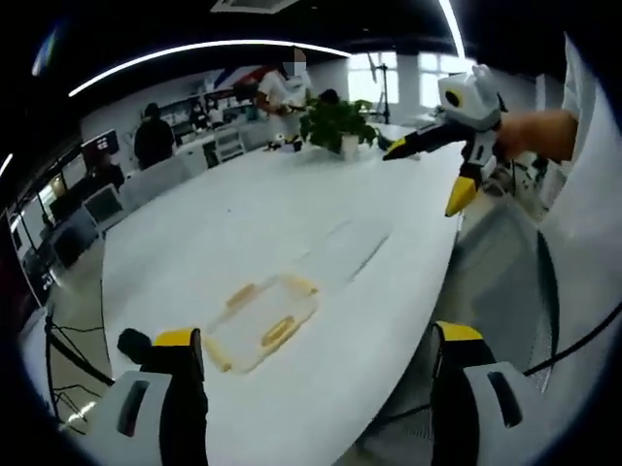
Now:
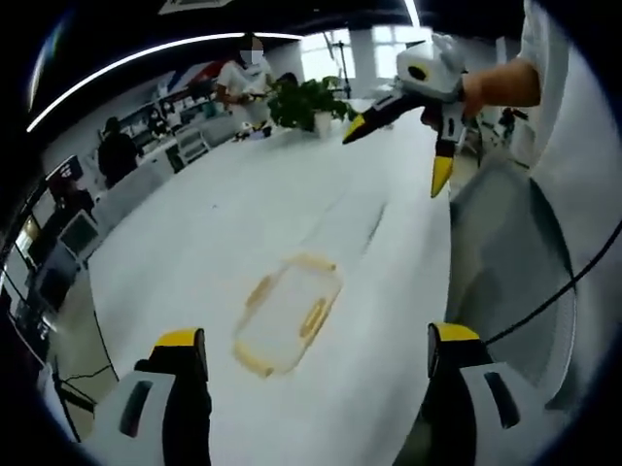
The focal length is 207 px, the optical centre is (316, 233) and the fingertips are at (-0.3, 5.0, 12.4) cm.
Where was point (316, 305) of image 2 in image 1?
[283, 321]
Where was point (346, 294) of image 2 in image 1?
[319, 318]
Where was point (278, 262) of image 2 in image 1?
[268, 275]
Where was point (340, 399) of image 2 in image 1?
[291, 406]
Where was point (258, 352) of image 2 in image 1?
[224, 349]
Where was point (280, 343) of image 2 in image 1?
[243, 345]
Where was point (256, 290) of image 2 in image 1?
[238, 294]
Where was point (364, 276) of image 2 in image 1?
[341, 305]
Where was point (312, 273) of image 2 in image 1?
[292, 293]
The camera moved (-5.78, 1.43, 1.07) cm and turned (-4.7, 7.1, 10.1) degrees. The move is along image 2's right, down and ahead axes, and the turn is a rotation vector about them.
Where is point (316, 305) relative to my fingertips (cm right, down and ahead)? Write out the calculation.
In image 1: (283, 321)
Lens distortion: small
Corrected for the turn = (283, 321) rotated by (4.7, -7.1, -10.1) degrees = (272, 310)
Parallax in x = 272 - 316 = -44 px
Pixels from centre = 272 - 316 = -44 px
Depth = (focal length × move right - pixels from centre × move ahead) / parallax = (207 × (-5.78) - (-44) × 1.07) / (-44) = (-1196.46 - (-47.08)) / (-44) = -1149.38 / (-44) = 26.1 cm
Right of the camera ≈ 0.0 cm
Down from the camera ≈ 9.4 cm
Offset = (right, down, depth) - fingertips = (0.0, 9.4, 26.1) - (-0.3, 5.0, 12.4) = (0.3, 4.4, 13.7) cm
Between the fingers? no
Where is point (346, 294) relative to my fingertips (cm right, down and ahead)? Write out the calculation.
In image 1: (319, 318)
Lens distortion: small
Corrected for the turn = (319, 318) rotated by (4.7, -7.1, -10.1) degrees = (307, 299)
Parallax in x = 307 - 346 = -39 px
Pixels from centre = 307 - 316 = -9 px
Depth = (focal length × move right - pixels from centre × move ahead) / parallax = (207 × (-5.78) - (-9) × 1.07) / (-39) = (-1196.46 - (-9.63)) / (-39) = -1186.83 / (-39) = 30.4 cm
Right of the camera ≈ 4.6 cm
Down from the camera ≈ 9.3 cm
Offset = (right, down, depth) - fingertips = (4.6, 9.3, 30.4) - (-0.3, 5.0, 12.4) = (4.9, 4.3, 18.0) cm
Between the fingers? no
